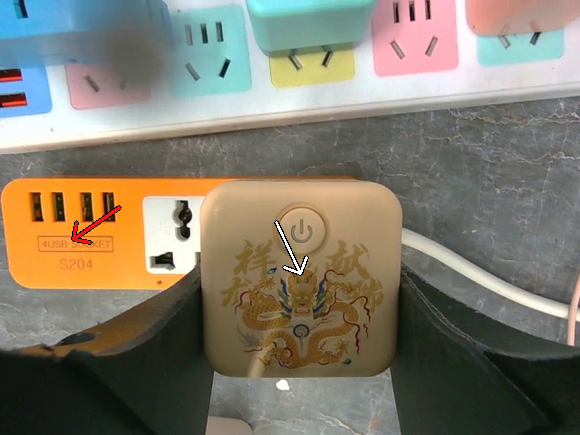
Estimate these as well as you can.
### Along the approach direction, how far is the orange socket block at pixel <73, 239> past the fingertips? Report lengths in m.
0.017 m

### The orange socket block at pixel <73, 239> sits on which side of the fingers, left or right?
left

